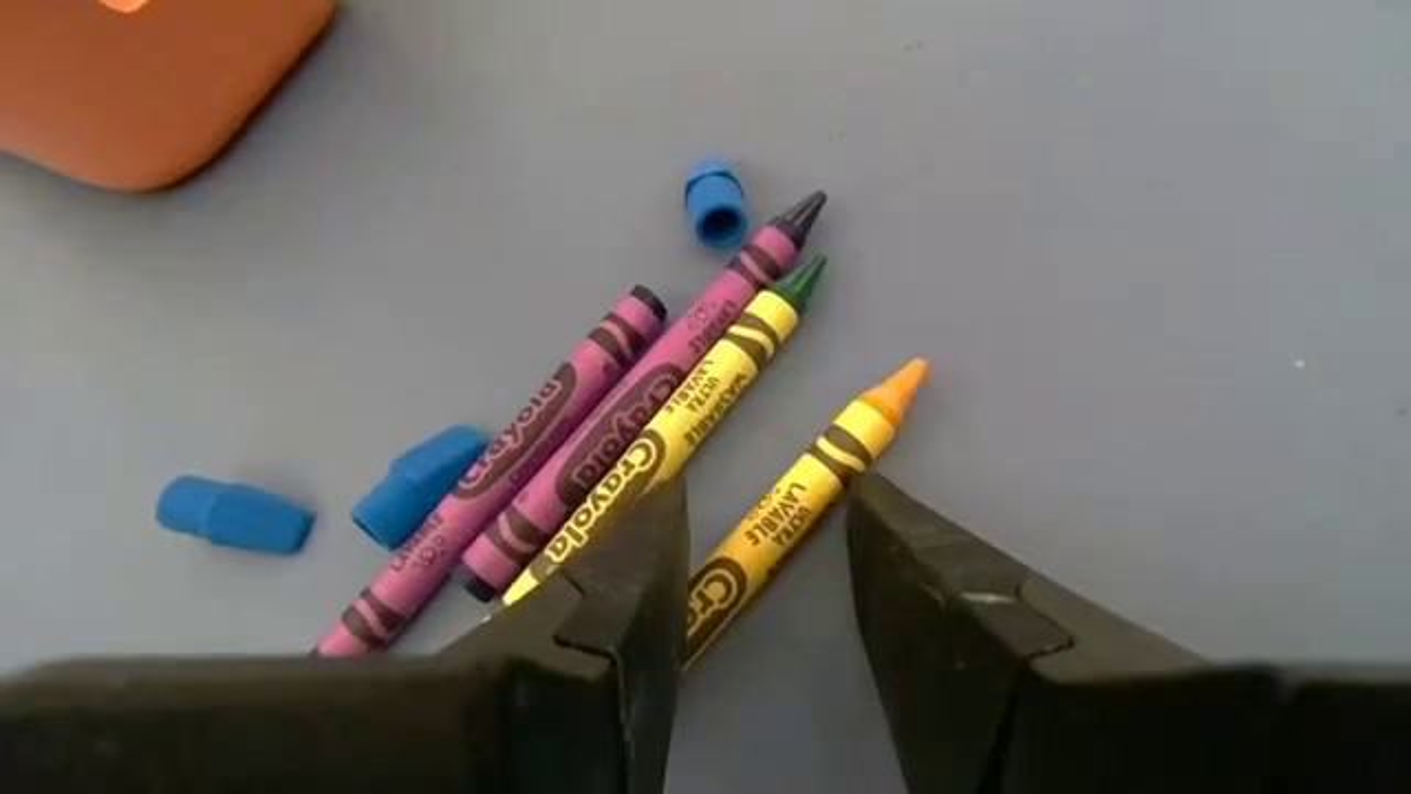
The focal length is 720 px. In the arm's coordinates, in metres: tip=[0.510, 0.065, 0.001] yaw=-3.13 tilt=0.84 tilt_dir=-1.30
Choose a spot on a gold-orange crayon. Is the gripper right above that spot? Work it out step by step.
Gold-orange crayon: pixel (805, 486)
Spot straight below the gripper: (777, 516)
Gap right in the image ~ 0.004 m
Gap up in the image ~ 0.004 m
Image right, in the arm's axes = (cos(yaw), sin(yaw)) = (cos(-3.13), sin(-3.13)) = (-1.000, -0.012)
Image up, in the arm's axes = (-sin(yaw), cos(yaw)) = (0.012, -1.000)
Move = gap right * image right + gap up * image up = 0.004 * (-1.000, -0.012) + 0.004 * (0.012, -1.000) = (-0.004, -0.004) m
Goal = tip + move = (0.510, 0.065) + (-0.004, -0.004) = (0.506, 0.061) m
Length of the move = sqrt((-0.004)**2 + (-0.004)**2) = 0.006 m
Lined up (within 0.02 m)? 0.006 < 0.02, so yes
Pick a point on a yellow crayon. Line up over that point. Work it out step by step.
Yellow crayon: pixel (717, 378)
Spot straight below the gripper: (777, 516)
Gap right in the image ~ -0.009 m
Gap up in the image ~ 0.023 m
Image right, in the arm's axes = (cos(yaw), sin(yaw)) = (cos(-3.13), sin(-3.13)) = (-1.000, -0.012)
Image up, in the arm's axes = (-sin(yaw), cos(yaw)) = (0.012, -1.000)
Move = gap right * image right + gap up * image up = -0.009 * (-1.000, -0.012) + 0.023 * (0.012, -1.000) = (0.009, -0.023) m
Goal = tip + move = (0.510, 0.065) + (0.009, -0.023) = (0.519, 0.042) m
Length of the move = sqrt(0.009**2 + (-0.023)**2) = 0.025 m
Lined up to begin with (within 0.02 m)? 0.025 >= 0.02, so no
